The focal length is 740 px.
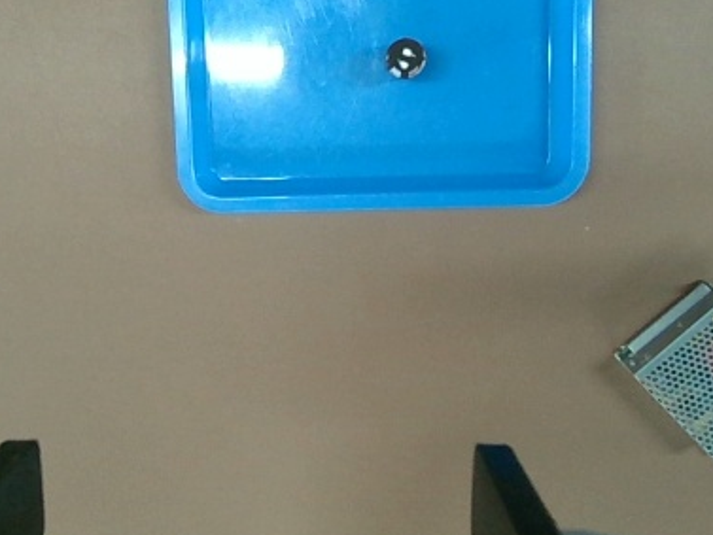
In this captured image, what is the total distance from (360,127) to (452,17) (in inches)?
4.60

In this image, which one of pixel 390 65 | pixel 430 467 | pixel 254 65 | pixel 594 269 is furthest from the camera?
pixel 430 467

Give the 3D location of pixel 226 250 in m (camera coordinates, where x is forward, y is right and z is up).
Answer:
(0.636, -0.115, 0.015)

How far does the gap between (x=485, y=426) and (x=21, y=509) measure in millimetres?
569

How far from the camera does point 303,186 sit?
0.615m

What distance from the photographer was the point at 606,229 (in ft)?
2.081

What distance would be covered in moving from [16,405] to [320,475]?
0.948 feet

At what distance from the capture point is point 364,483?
2.252 feet

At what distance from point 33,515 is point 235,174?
492 mm

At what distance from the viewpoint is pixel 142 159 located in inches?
24.35

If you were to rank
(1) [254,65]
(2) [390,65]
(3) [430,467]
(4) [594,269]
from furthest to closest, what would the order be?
1. (3) [430,467]
2. (4) [594,269]
3. (1) [254,65]
4. (2) [390,65]

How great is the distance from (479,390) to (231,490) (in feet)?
0.804

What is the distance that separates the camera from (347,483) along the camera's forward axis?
68.6 cm

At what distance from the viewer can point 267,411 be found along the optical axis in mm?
670

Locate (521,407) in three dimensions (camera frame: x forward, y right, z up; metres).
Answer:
(0.670, 0.144, -0.122)

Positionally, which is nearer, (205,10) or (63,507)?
(205,10)

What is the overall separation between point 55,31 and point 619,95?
0.476 m

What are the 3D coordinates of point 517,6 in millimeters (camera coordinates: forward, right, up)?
(591, 130, 213)

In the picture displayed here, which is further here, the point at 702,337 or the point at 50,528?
the point at 50,528

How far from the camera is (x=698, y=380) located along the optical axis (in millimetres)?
627

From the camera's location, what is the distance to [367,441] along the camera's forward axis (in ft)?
2.222

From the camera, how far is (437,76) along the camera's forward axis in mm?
603
